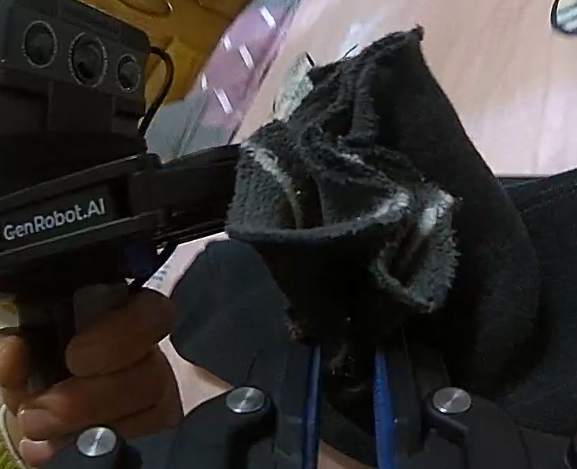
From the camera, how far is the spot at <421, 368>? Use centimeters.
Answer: around 9.6cm
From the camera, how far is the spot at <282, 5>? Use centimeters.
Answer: around 96.4cm
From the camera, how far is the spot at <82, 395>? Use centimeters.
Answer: around 15.0cm
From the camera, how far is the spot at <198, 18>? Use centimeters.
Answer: around 126.3cm
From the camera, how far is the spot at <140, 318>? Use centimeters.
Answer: around 16.2cm
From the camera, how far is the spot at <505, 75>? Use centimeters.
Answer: around 27.3cm
